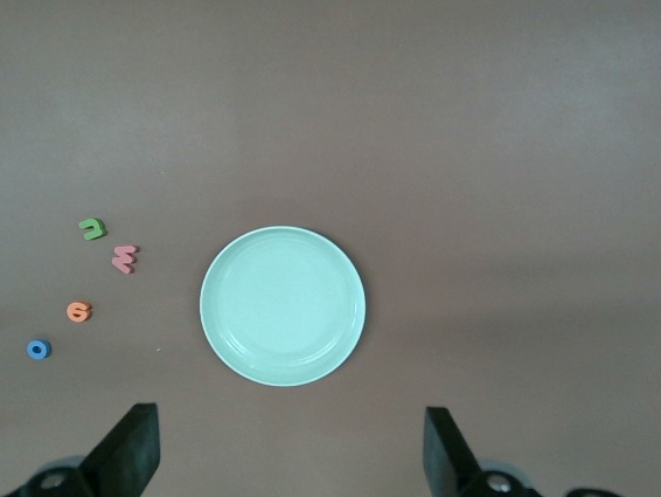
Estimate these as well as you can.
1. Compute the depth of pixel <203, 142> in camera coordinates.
21.0 in
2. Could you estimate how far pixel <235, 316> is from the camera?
22.1 in
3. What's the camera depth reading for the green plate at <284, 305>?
22.0 in
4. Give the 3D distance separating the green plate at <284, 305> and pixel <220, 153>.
7.8 in
